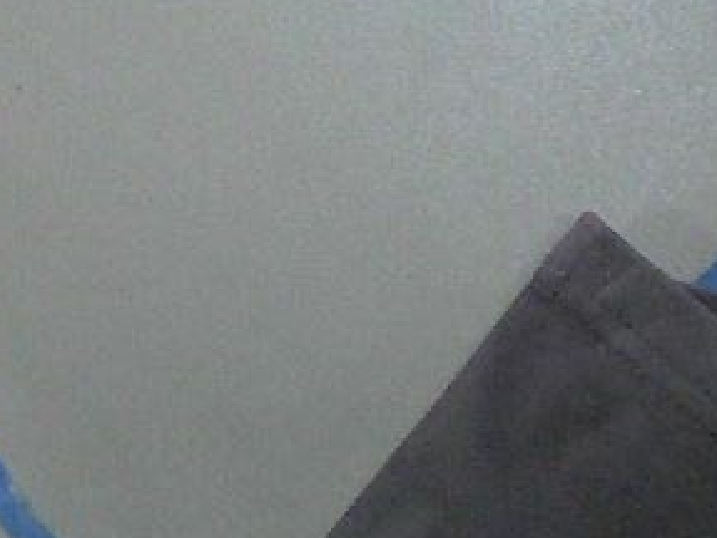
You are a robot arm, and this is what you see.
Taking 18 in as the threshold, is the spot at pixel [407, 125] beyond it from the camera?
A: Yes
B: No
B
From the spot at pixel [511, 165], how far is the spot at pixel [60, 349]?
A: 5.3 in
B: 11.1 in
A
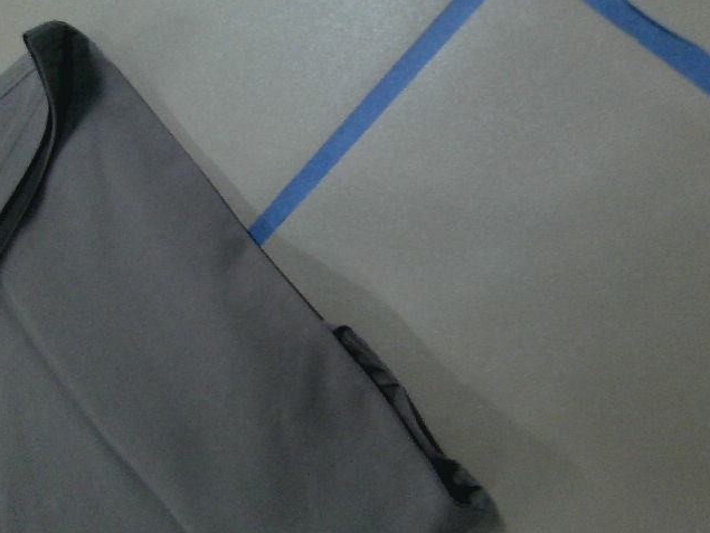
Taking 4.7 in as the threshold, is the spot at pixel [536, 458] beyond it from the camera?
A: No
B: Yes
B
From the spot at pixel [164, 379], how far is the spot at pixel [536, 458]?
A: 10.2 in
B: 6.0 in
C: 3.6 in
B
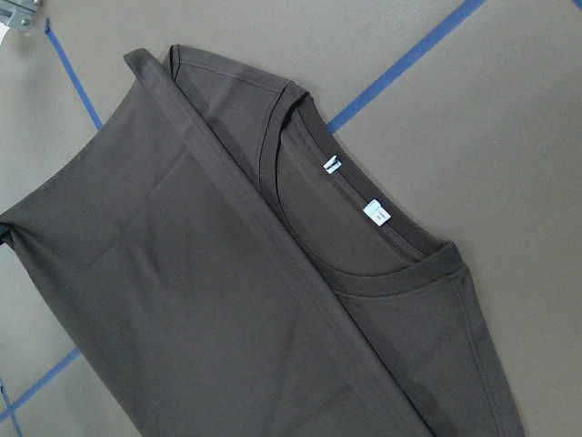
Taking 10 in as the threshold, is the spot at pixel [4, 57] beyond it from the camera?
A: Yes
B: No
A
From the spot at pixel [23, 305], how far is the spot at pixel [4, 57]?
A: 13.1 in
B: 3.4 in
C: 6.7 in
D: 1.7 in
A
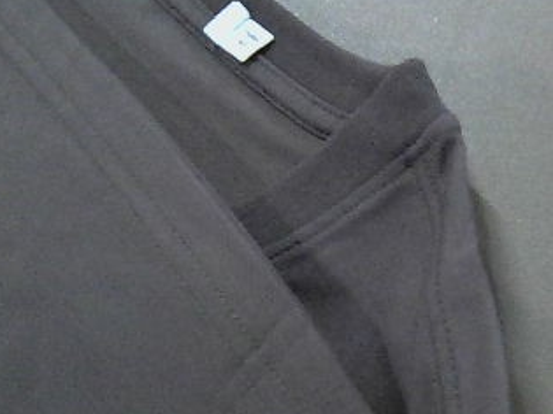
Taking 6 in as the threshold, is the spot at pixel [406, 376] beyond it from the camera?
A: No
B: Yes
B
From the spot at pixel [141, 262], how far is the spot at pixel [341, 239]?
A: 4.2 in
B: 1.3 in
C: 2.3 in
C
